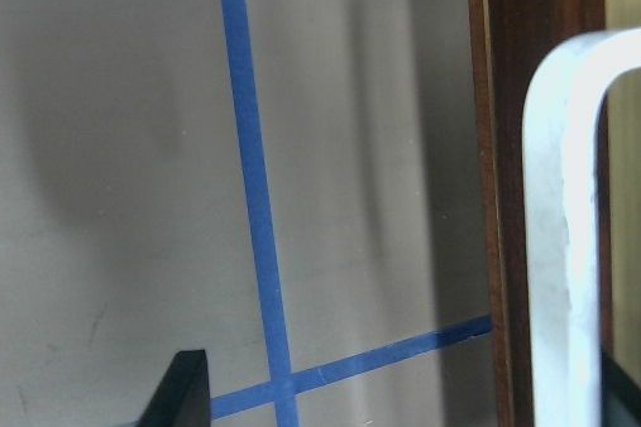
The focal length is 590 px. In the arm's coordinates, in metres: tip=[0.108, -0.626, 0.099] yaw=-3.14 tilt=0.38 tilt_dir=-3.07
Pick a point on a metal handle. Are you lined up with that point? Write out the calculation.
Metal handle: at (561, 224)
Going straight down, the gripper lands at: (278, 263)
Offset right in the image ~ 0.023 m
Offset up in the image ~ 0.044 m
Image right, in the arm's axes = (cos(yaw), sin(yaw)) = (cos(-3.14), sin(-3.14)) = (-1.000, -0.002)
Image up, in the arm's axes = (-sin(yaw), cos(yaw)) = (0.002, -1.000)
Move = offset right * image right + offset up * image up = 0.023 * (-1.000, -0.002) + 0.044 * (0.002, -1.000) = (-0.023, -0.044) m
Target = tip + move = (0.108, -0.626) + (-0.023, -0.044) = (0.085, -0.670) m
Distance to move = sqrt((-0.023)**2 + (-0.044)**2) = 0.050 m
Lined up (within 0.02 m)? 0.050 >= 0.02, so no
